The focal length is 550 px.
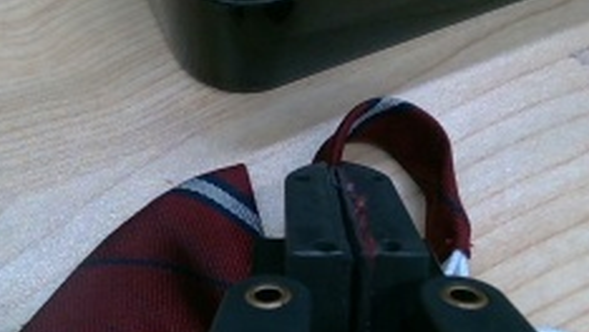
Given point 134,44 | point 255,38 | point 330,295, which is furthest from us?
point 134,44

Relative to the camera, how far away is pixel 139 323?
3.24 inches

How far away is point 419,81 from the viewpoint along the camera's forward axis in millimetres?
134

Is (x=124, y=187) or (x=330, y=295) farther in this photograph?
(x=124, y=187)

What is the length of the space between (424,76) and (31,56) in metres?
0.094

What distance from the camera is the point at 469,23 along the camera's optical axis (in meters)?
0.144

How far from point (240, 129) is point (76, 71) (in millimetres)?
41

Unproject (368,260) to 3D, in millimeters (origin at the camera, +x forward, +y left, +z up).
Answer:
(77, -10, -13)

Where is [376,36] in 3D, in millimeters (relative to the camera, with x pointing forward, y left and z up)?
(130, -19, 30)

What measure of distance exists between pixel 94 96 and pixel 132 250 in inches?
2.02

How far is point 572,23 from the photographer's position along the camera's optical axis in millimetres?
148

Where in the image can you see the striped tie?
(124, 293)

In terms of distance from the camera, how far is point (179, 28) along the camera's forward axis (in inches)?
4.56

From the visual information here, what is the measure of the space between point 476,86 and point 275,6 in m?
0.059

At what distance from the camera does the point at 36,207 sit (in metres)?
0.111

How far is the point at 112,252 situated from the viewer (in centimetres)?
8.9

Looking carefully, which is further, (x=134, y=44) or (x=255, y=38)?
(x=134, y=44)

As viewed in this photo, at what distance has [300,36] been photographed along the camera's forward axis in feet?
0.377
